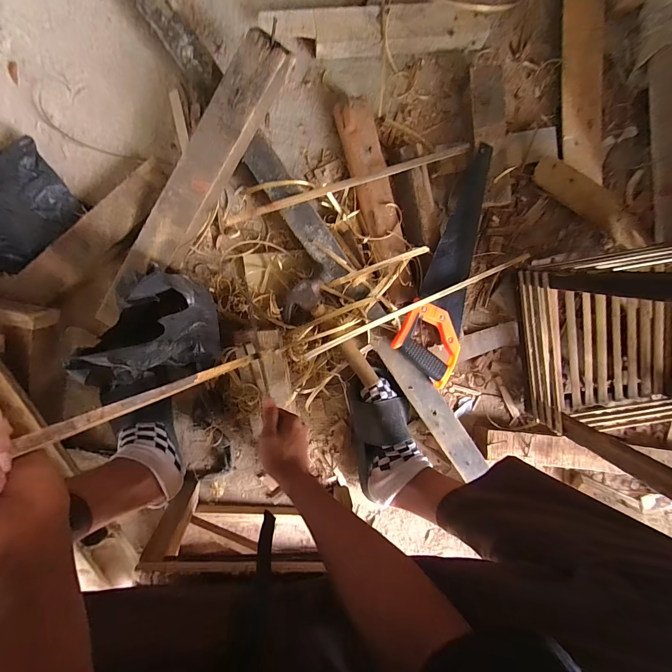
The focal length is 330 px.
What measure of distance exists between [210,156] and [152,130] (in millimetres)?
166

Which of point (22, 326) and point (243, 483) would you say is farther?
point (243, 483)

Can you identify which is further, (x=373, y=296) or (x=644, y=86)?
(x=644, y=86)

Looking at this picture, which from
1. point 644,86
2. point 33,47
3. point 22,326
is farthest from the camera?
point 644,86

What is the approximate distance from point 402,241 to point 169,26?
0.51 metres

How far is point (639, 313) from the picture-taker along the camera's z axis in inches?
25.71

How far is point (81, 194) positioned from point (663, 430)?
1.29 metres

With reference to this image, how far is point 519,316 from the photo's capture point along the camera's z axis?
0.64 metres

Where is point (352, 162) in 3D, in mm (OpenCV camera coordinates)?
(30, -311, 597)

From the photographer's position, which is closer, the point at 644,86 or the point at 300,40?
the point at 300,40

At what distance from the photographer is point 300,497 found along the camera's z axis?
1.483 feet

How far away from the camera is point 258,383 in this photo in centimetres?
56.9

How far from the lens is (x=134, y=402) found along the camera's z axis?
297 mm

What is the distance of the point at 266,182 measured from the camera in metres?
0.57

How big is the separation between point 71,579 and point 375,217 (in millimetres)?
595

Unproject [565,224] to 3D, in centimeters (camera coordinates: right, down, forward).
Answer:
(47.1, -22.8, 68.2)

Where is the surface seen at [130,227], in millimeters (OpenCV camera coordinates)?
(-349, -184, 566)

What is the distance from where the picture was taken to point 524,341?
0.66 m

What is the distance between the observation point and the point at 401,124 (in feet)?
2.08

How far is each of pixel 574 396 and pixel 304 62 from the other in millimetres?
828

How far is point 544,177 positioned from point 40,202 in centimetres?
90.5

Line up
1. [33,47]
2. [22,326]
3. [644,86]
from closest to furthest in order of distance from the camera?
1. [22,326]
2. [33,47]
3. [644,86]

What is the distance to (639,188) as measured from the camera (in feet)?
2.23
